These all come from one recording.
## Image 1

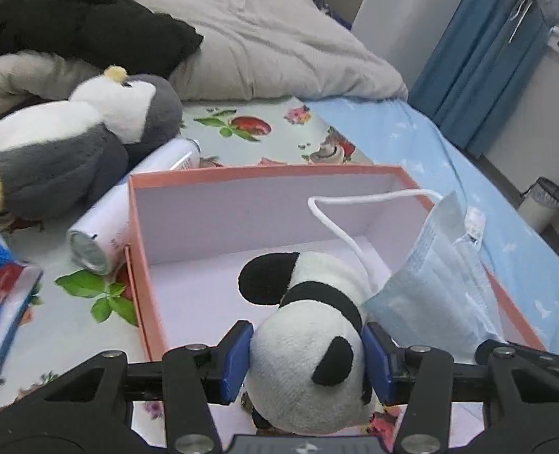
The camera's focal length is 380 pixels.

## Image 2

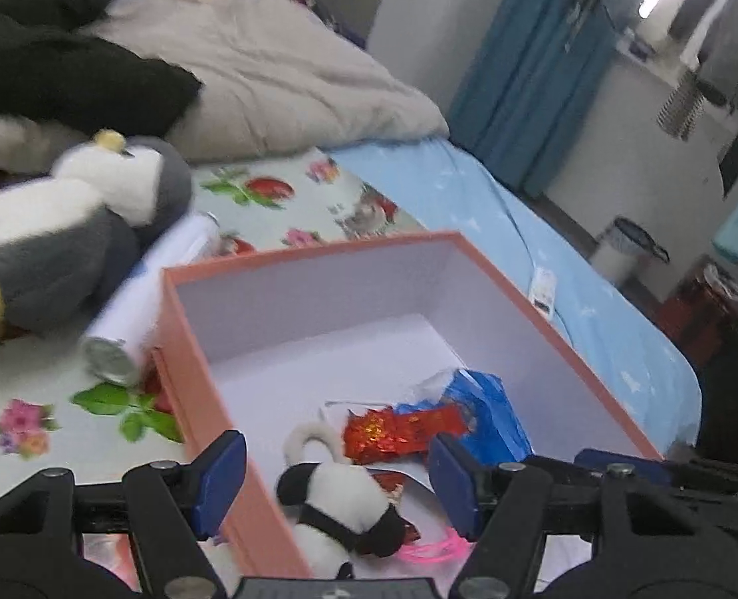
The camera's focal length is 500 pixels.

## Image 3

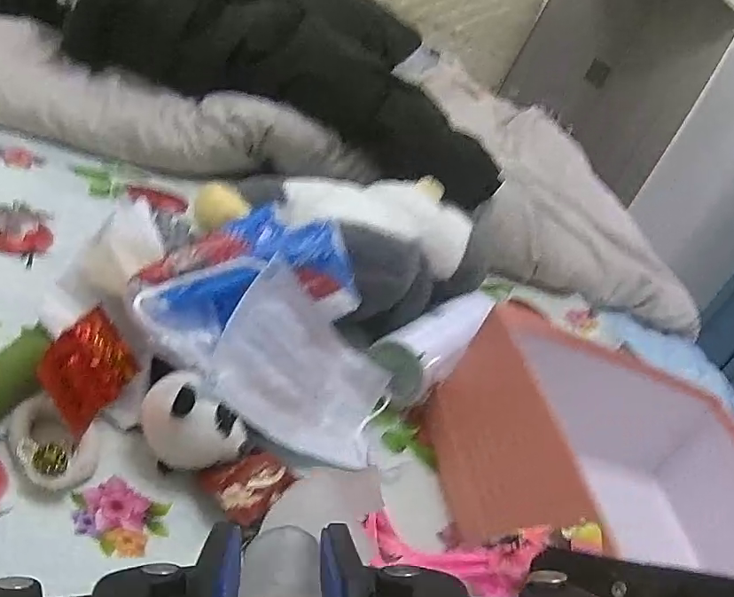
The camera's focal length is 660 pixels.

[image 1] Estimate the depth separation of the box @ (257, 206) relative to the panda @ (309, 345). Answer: 272 millimeters
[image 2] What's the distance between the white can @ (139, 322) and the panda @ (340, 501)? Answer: 216 millimeters
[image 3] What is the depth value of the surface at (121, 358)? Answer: 408 millimeters
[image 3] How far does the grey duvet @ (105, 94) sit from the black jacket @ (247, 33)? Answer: 189 millimeters
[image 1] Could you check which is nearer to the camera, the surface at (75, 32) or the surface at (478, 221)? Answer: the surface at (75, 32)
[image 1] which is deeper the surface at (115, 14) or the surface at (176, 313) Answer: the surface at (115, 14)
